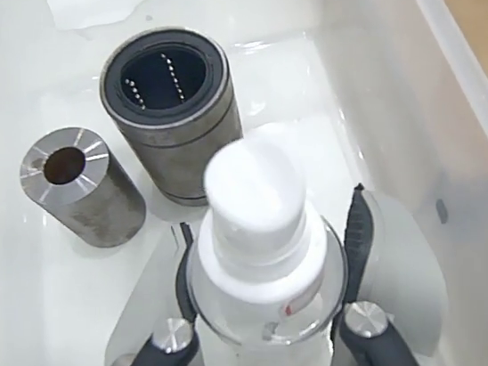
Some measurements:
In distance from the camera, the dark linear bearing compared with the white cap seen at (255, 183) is farther.
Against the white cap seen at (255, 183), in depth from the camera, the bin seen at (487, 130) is farther.
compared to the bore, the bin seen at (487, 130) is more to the right in this shot.
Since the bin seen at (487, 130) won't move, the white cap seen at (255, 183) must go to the right in the image to meet it.
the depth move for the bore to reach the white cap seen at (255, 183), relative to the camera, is closer
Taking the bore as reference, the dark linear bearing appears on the right side in the photo.
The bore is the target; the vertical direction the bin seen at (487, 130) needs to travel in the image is down.
